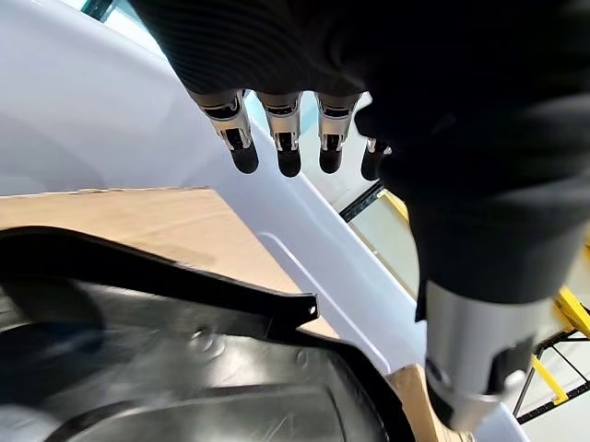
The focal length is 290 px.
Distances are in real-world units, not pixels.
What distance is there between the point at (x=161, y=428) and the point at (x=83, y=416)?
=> About 3.0 cm, straight-line.
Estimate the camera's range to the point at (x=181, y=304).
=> Its depth is about 15.4 cm.
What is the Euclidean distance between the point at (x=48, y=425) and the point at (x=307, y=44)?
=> That's roughly 14.9 cm.
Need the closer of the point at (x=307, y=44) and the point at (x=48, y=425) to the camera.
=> The point at (x=307, y=44) is closest.
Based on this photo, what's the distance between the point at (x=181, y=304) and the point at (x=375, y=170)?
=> Roughly 12.8 cm in a straight line.
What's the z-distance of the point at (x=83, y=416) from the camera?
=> 11.1 cm.
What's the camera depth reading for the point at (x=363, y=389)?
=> Estimated at 20.3 cm.
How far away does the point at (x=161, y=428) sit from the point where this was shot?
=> About 12.1 cm from the camera.
